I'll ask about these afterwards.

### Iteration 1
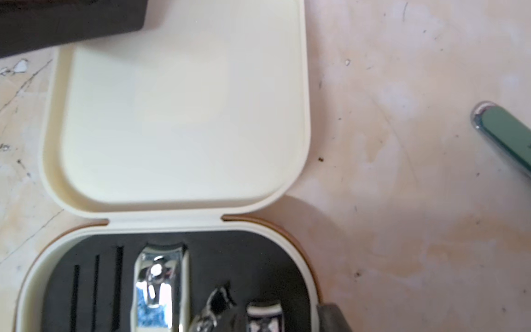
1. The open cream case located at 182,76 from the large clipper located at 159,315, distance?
9.0cm.

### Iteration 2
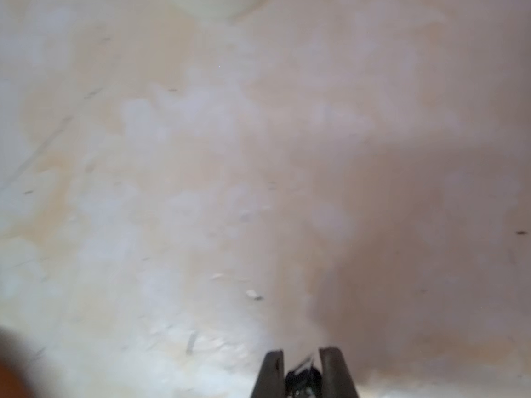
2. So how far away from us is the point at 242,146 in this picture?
12.4cm.
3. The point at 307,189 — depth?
11.9cm.
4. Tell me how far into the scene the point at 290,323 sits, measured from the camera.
12.1cm.
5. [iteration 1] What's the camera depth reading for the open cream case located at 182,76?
13.9cm.
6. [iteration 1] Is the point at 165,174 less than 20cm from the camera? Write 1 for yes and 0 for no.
1
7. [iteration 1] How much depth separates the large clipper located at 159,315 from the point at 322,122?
2.1cm.
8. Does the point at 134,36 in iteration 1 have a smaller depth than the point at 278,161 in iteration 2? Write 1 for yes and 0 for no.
0
